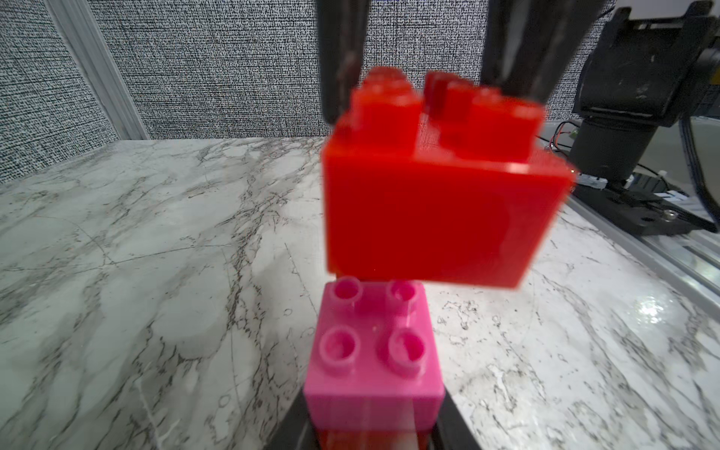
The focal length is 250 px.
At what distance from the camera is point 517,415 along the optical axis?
0.348 feet

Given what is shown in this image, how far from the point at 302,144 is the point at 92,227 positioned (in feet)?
0.757

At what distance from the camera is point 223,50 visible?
469mm

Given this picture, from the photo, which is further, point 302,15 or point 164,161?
point 302,15

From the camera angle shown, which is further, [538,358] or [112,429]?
[538,358]

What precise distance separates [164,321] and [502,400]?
175mm

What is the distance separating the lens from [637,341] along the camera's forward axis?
5.29 inches

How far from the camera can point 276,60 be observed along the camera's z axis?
1.585 ft

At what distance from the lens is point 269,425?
68 mm

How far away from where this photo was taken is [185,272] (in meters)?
0.167

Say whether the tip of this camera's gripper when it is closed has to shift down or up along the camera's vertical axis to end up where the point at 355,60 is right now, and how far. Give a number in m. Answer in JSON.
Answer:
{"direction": "up", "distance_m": 0.089}

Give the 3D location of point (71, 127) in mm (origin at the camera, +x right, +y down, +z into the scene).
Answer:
(-448, -144, 381)

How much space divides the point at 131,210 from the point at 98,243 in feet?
0.142

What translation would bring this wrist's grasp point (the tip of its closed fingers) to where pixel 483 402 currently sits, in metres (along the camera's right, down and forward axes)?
(0.050, 0.020, 0.014)

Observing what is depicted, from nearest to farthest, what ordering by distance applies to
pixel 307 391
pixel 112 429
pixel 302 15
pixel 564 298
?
pixel 307 391 → pixel 112 429 → pixel 564 298 → pixel 302 15

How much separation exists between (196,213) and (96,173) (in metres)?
0.166

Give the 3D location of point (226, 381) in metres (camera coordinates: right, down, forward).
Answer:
(-0.064, 0.065, 0.114)

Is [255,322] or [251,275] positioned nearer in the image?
[255,322]

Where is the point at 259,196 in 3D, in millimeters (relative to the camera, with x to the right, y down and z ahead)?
(-106, -30, 246)

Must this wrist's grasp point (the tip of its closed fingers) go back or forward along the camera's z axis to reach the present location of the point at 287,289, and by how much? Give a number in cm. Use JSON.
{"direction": "forward", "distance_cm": 6.2}

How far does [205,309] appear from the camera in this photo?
144 millimetres

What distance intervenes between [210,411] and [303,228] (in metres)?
0.126

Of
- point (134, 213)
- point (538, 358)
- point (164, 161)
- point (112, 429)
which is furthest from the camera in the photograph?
point (164, 161)

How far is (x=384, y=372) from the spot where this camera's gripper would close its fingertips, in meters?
0.039

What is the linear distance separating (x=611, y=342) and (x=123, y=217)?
353 millimetres

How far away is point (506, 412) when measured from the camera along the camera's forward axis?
0.352 ft

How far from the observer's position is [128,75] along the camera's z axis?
47.9 cm
